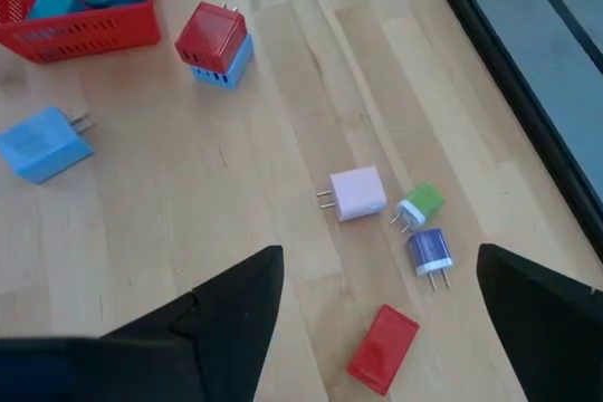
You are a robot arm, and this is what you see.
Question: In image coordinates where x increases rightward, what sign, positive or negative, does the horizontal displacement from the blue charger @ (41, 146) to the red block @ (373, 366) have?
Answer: positive

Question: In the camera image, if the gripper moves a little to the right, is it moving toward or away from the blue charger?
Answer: away from

